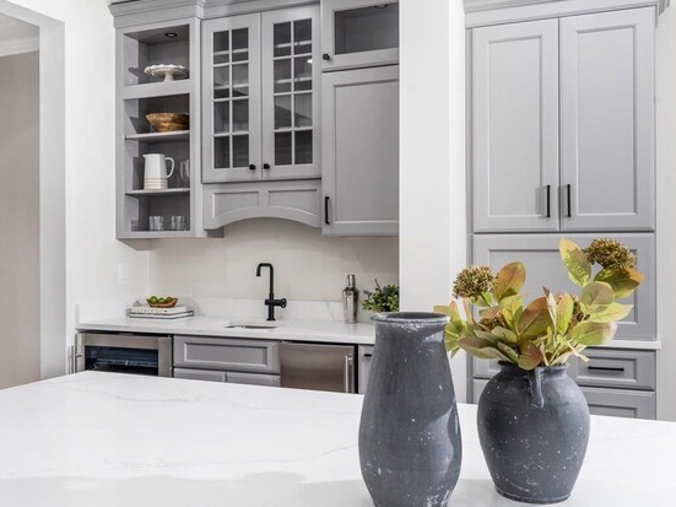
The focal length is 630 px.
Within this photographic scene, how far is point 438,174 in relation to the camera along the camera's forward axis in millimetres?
2676

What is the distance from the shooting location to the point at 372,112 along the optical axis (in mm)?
2993

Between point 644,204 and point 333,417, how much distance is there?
1977 mm

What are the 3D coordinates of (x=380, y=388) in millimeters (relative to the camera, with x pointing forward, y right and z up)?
(766, 53, -165)

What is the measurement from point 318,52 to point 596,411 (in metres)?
2.14

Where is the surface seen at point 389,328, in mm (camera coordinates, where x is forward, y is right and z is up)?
(771, 63, -92)

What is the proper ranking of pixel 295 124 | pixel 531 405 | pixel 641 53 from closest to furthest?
pixel 531 405 < pixel 641 53 < pixel 295 124

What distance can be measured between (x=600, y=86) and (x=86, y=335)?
2.76 m

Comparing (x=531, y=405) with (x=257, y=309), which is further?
(x=257, y=309)

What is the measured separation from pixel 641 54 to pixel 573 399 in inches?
91.4

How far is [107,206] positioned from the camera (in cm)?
354

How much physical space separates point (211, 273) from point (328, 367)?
124 centimetres

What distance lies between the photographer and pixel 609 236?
2.71 metres

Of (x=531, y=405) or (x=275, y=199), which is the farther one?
(x=275, y=199)

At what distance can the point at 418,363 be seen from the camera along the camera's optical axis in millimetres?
756

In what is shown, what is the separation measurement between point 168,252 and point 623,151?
260cm

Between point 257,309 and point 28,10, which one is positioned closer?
point 28,10

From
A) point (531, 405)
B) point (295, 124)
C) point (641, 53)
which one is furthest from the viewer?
point (295, 124)

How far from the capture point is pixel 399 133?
111 inches

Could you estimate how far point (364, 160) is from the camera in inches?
119

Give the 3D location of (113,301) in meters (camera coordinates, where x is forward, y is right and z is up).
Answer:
(3.55, -1.28, -0.27)

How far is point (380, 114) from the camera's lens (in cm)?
297

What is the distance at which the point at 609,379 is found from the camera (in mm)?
2629
